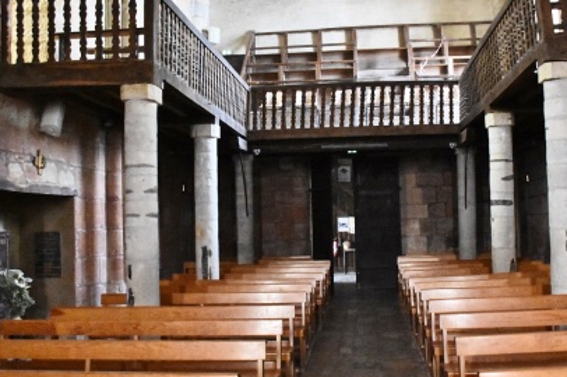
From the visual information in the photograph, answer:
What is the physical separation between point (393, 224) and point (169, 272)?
520 cm

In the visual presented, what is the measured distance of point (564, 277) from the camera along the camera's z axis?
613 cm

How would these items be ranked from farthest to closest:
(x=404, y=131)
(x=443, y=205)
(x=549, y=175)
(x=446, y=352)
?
1. (x=443, y=205)
2. (x=404, y=131)
3. (x=549, y=175)
4. (x=446, y=352)

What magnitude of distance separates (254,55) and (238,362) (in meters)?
12.3

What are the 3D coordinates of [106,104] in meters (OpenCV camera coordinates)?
(-2.28, -1.10, 8.36)

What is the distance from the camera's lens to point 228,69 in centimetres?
1029

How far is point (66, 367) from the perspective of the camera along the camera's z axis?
5.10m

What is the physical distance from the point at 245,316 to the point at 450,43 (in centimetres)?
1326

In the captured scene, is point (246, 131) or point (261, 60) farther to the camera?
point (261, 60)

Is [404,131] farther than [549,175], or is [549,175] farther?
[404,131]

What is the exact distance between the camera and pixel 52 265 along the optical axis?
8.63 m

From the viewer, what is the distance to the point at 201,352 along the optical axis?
3.88 meters

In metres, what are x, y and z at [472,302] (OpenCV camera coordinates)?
(1.65, 0.99, 5.40)

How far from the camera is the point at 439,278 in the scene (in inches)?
297

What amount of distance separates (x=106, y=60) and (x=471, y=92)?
6.10m

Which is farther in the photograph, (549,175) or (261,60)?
(261,60)

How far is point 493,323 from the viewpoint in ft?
15.3

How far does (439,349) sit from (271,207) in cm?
985

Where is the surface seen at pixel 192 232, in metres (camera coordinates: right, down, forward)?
(-2.06, 0.99, 14.52)

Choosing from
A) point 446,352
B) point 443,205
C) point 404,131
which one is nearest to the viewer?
point 446,352

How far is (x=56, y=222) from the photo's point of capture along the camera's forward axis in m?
8.67

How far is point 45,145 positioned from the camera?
7.78 metres

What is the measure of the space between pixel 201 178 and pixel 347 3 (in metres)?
10.00
